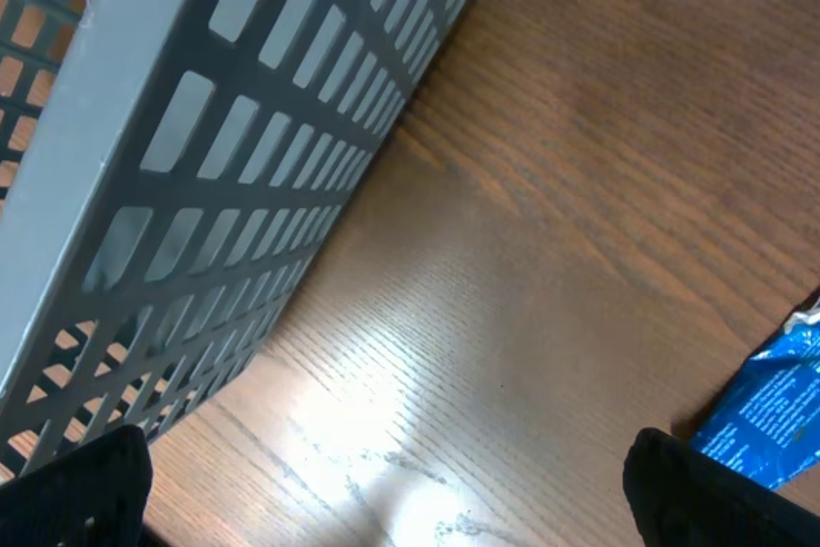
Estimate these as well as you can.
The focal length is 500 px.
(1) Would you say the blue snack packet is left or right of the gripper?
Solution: right
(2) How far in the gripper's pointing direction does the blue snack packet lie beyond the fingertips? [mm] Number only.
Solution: 146
